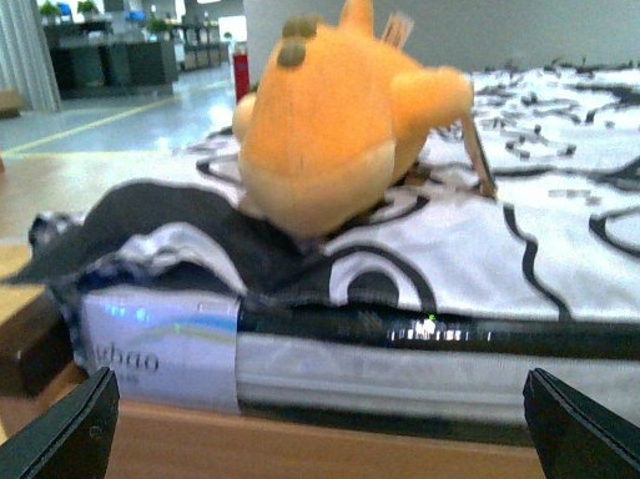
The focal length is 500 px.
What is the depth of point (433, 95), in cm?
35.6
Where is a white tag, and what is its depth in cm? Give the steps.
Pixel: (167, 342)
Endpoints: (157, 402), (164, 291)
Span in the image = √((164 − 157)² + (402 − 291)²) = 111 px
True span ≈ 8.0 cm
Depth = focal length × true span / span in the image = 500 × 8.0 / 111 = 36.0 cm
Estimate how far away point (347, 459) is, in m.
0.331
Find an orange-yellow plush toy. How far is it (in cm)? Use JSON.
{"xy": [342, 114], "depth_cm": 29.3}
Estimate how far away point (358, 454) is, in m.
0.328
